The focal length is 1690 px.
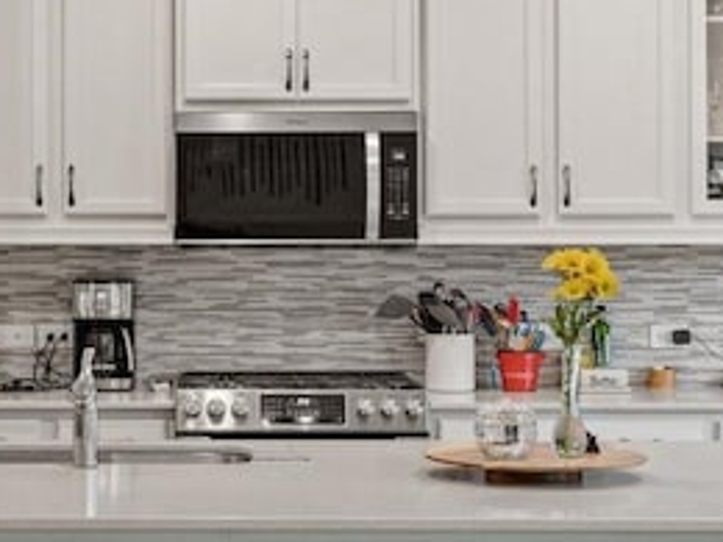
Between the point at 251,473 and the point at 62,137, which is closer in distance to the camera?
the point at 251,473

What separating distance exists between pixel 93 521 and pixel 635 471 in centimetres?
121

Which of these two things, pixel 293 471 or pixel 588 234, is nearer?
pixel 293 471

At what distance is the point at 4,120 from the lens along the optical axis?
5.13 meters

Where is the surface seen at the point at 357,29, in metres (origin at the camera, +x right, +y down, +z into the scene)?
(-0.01, -0.74, 5.16)

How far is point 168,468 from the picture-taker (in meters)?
3.56

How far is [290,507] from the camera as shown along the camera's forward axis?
3.12m

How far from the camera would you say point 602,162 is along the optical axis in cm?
534

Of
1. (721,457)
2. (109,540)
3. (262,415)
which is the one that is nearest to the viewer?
(109,540)

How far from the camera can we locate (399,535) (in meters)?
3.07

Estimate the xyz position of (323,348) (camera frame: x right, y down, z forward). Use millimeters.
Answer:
(-126, 257, 5625)

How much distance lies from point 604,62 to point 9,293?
2045 millimetres

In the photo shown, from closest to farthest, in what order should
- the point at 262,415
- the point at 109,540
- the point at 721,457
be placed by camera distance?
the point at 109,540 < the point at 721,457 < the point at 262,415

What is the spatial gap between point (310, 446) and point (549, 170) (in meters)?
1.70

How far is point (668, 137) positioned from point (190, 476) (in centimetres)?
246

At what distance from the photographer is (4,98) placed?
5128 mm

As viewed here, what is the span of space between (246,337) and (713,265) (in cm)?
157

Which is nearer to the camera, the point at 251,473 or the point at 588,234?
the point at 251,473

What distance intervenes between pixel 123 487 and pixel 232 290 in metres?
2.32

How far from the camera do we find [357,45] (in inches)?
203

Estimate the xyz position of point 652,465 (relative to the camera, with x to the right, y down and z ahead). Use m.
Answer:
(0.61, 0.41, 3.69)

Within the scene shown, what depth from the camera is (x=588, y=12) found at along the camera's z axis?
532cm

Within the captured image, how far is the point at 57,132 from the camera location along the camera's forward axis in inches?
203
